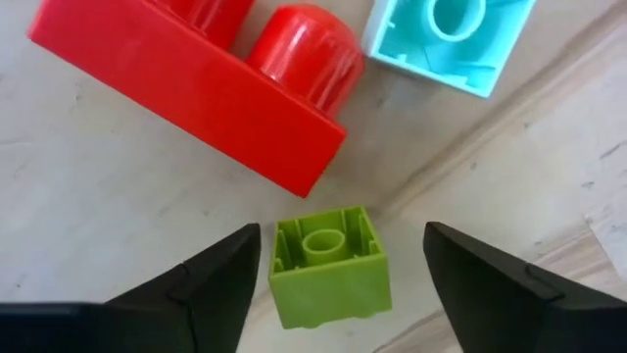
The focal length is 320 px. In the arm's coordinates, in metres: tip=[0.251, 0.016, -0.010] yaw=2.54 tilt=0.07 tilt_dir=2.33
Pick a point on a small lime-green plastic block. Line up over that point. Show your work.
Small lime-green plastic block: at (328, 265)
Spot straight below the gripper: (345, 234)
Error right in the image ≈ -0.008 m
Error up in the image ≈ 0.004 m
Image right, in the arm's axes = (cos(yaw), sin(yaw)) = (cos(2.54), sin(2.54)) = (-0.824, 0.566)
Image up, in the arm's axes = (-sin(yaw), cos(yaw)) = (-0.566, -0.824)
Move = error right × image right + error up × image up = -0.008 × (-0.824, 0.566) + 0.004 × (-0.566, -0.824) = (0.004, -0.008) m
New position = tip + move = (0.251, 0.016) + (0.004, -0.008) = (0.255, 0.008) m
Length of the move = √(0.004² + (-0.008)²) = 0.009 m
Lined up already (within 0.02 m)? 0.009 < 0.02, so yes
